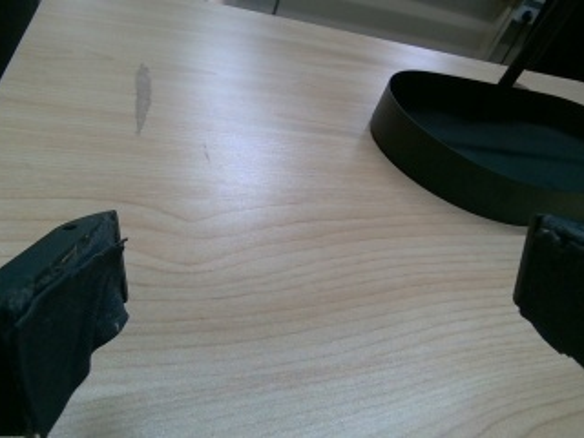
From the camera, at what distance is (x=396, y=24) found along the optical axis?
1.534 meters

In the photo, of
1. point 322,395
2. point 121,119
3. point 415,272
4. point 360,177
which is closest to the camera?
point 322,395

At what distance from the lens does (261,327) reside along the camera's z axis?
145mm

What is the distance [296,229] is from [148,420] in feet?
0.343

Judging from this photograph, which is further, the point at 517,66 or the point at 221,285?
the point at 517,66

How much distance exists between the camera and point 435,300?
181mm

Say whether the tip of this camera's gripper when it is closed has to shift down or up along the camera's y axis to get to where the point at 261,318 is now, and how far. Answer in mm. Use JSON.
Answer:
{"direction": "down", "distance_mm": 35}

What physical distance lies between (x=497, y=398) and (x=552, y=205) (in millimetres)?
139

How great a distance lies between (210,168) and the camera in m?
0.205

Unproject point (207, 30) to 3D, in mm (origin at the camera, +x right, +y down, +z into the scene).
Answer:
(-77, -171, 355)

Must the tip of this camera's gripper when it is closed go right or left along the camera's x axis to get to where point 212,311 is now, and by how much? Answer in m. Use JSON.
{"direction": "left", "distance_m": 0.035}

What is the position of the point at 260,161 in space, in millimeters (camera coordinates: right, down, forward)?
(-18, -32, 224)

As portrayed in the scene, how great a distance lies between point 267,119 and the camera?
0.262 metres

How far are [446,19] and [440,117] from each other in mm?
1481

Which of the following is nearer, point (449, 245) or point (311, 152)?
point (449, 245)

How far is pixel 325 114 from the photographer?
295 millimetres

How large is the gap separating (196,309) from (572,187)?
0.316 metres

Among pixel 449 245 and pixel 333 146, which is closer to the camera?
pixel 449 245

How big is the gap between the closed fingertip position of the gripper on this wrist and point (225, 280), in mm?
59

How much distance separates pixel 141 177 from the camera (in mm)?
185

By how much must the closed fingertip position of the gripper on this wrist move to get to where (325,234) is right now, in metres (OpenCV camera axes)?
(0.010, 0.005, 0.082)

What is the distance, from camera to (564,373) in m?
0.171

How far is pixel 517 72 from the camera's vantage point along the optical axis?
1.124 feet

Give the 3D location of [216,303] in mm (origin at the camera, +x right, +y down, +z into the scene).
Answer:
(-28, 31, 146)

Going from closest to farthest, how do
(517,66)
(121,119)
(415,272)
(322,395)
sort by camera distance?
(322,395) → (415,272) → (121,119) → (517,66)

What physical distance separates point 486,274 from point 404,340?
76 mm

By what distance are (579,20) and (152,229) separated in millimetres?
1419
